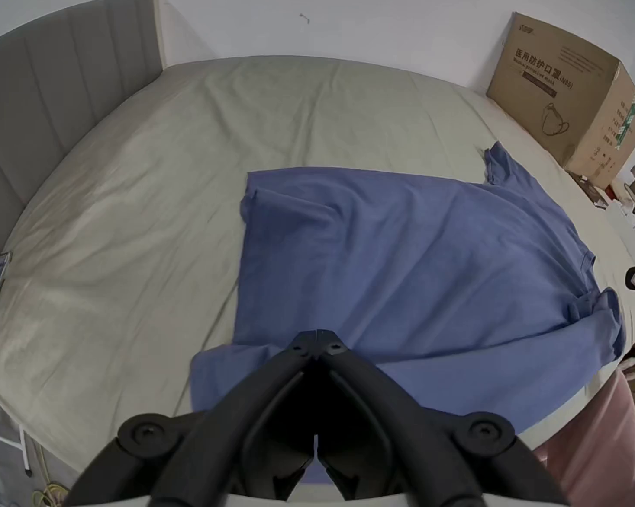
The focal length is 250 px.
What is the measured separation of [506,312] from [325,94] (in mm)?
561

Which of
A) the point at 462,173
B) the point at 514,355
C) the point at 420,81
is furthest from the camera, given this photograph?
the point at 420,81

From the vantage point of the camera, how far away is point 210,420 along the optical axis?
0.052 m

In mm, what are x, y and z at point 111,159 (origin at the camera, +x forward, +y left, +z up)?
(320, 375, 162)

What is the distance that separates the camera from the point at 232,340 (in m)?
0.195

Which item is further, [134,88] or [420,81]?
[420,81]

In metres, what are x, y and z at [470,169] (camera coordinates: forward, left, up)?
(0.389, -0.291, 0.153)

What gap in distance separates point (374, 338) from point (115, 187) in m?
0.402

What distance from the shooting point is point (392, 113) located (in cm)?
48.1

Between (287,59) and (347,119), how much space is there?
0.531 metres

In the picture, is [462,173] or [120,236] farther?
[462,173]

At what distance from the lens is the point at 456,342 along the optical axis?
0.690ft

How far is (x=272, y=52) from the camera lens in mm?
737

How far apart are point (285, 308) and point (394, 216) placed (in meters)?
0.168

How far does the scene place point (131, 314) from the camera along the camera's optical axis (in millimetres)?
193

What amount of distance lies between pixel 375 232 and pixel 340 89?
1.572 ft

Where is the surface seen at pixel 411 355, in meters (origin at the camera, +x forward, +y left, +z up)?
(0.202, -0.085, -0.093)

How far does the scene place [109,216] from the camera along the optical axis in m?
0.253

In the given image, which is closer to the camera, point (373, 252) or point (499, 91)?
point (373, 252)

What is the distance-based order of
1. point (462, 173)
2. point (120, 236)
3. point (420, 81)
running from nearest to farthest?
1. point (120, 236)
2. point (462, 173)
3. point (420, 81)

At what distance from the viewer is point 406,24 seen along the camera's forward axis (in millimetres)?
638

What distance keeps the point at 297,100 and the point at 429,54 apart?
77.6 cm

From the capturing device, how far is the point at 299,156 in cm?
34.7
